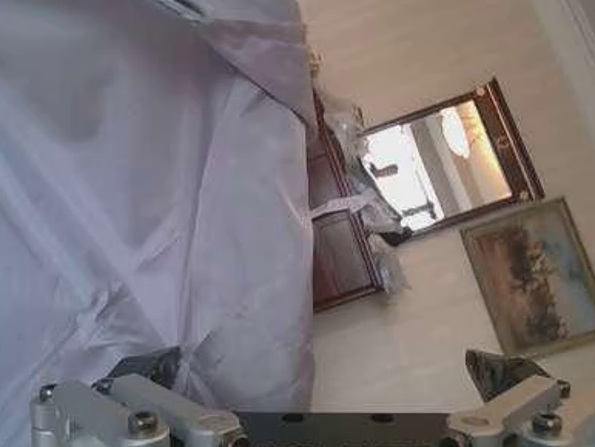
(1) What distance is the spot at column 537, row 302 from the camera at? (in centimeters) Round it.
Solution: 338
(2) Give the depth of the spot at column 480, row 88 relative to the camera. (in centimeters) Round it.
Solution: 356
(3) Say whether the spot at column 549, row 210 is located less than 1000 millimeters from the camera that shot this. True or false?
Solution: false
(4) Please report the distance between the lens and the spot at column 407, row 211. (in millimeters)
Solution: 3534
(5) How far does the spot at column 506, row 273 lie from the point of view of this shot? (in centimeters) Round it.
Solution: 343
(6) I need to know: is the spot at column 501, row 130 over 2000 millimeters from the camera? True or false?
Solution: true
